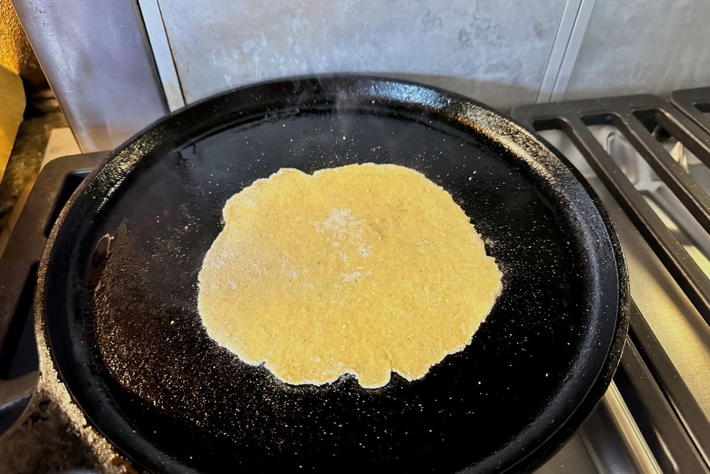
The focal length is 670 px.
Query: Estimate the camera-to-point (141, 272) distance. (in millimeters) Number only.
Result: 315
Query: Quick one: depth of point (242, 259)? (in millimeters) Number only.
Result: 322
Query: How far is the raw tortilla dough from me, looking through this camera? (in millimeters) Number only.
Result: 316
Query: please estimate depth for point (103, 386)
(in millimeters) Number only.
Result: 278
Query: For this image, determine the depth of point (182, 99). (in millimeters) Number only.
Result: 388
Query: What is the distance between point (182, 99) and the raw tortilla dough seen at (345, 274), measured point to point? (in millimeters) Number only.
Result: 153
